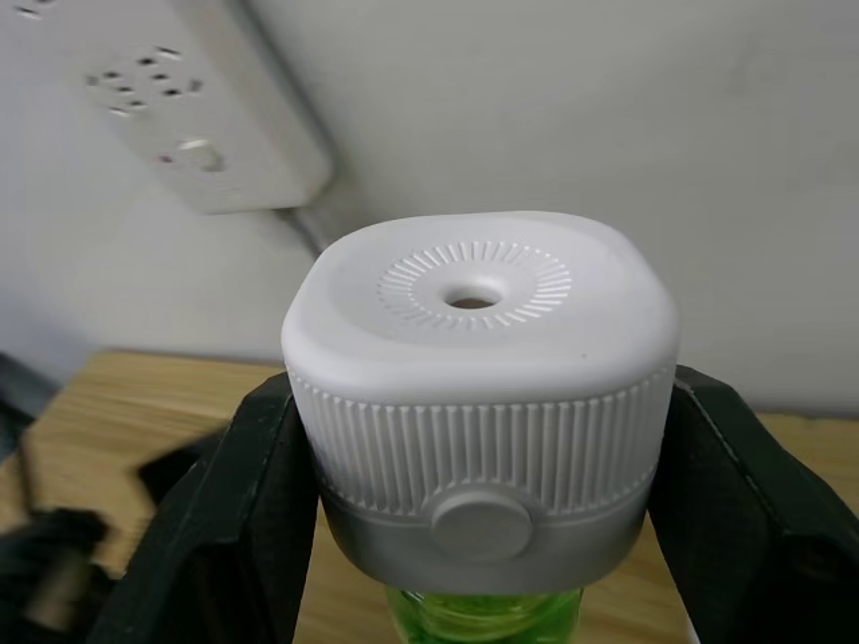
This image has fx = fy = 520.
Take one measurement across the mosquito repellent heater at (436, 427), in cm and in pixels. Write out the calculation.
Actual span ≈ 4.9 cm
Edge pixels: (305, 427), (665, 427)
Span in the image = 665 − 305 = 360 px
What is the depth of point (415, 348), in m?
0.064
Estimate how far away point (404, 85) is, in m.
0.199
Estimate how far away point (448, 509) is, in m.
0.066
